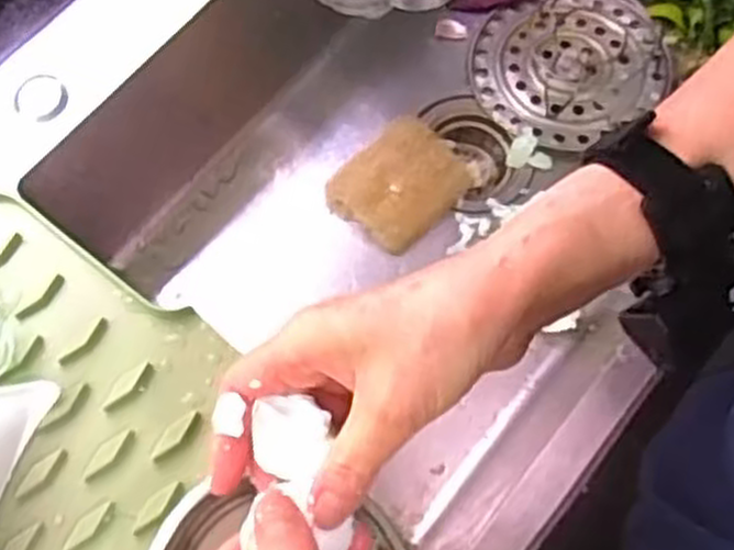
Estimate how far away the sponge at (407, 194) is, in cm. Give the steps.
Edges: (356, 229), (450, 143)
Real size ~ 10.8 cm
Apparent size = sqrt((450 - 356)**2 + (229 - 143)**2) = 127 px
Focal length ~ 880 px
Depth = focal length * real size / apparent size = 880 * 10.8 / 127 = 74.8 cm
